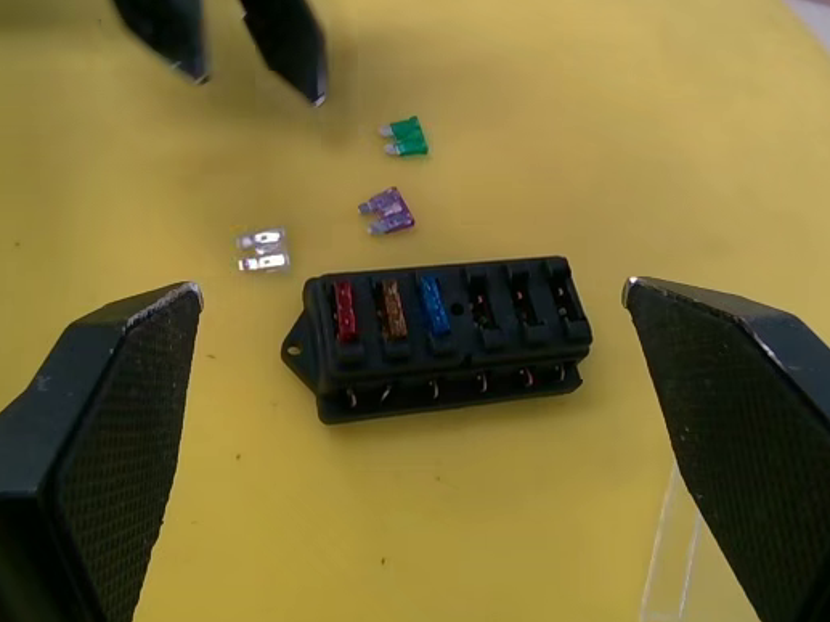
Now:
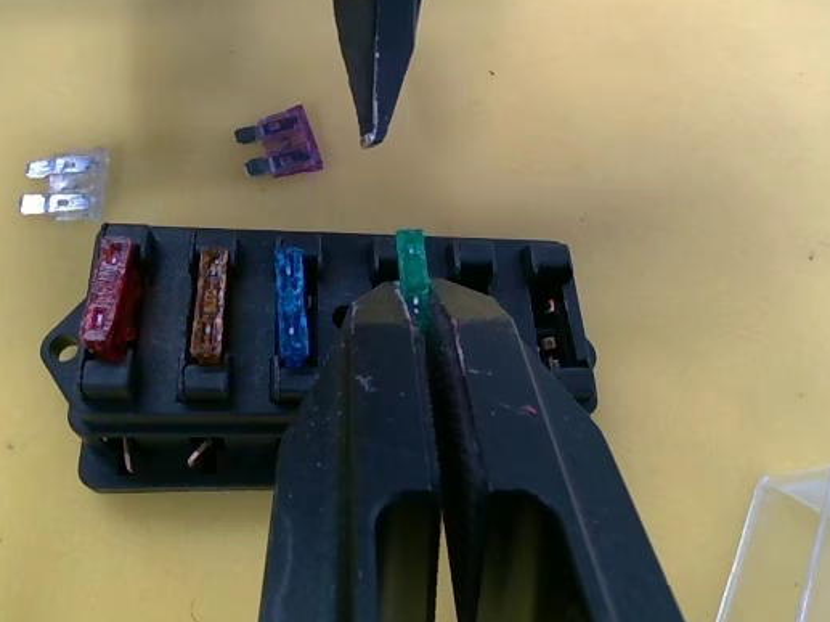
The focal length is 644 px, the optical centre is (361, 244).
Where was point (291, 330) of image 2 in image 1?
[438, 318]
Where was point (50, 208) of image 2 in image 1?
[261, 265]
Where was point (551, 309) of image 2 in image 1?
[560, 293]
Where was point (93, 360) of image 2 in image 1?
[345, 343]
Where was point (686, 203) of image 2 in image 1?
[633, 223]
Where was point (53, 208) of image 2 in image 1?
[263, 265]
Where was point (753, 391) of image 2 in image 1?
hidden
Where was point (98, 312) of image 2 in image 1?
[345, 318]
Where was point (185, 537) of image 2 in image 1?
[381, 443]
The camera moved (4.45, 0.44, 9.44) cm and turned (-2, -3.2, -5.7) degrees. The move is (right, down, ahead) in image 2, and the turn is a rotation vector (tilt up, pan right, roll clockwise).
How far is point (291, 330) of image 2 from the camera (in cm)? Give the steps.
Same point in image 1: (438, 318)
Lens distortion: small
Corrected for the turn = (438, 318) rotated by (2, 3.2, 5.7) degrees = (468, 305)
Parallax in x = 468 − 291 = 177 px
Pixels from centre = 468 − 361 = 107 px
Depth = (focal length × move right − pixels from centre × move ahead) ÷ parallax = (644 × 4.45 − 107 × 9.44) ÷ 177 = (2865.8 − 1010.08) ÷ 177 = 1855.72 ÷ 177 = 10.5 cm
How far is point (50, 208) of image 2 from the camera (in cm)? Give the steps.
Same point in image 1: (261, 265)
Lens distortion: small
Corrected for the turn = (261, 265) rotated by (2, 3.2, 5.7) degrees = (297, 234)
Parallax in x = 297 − 50 = 247 px
Pixels from centre = 297 − 361 = -64 px
Depth = (focal length × move right − pixels from centre × move ahead) ÷ parallax = (644 × 4.45 − (-64) × 9.44) ÷ 247 = (2865.8 − (-604.16)) ÷ 247 = 3469.96 ÷ 247 = 14.0 cm
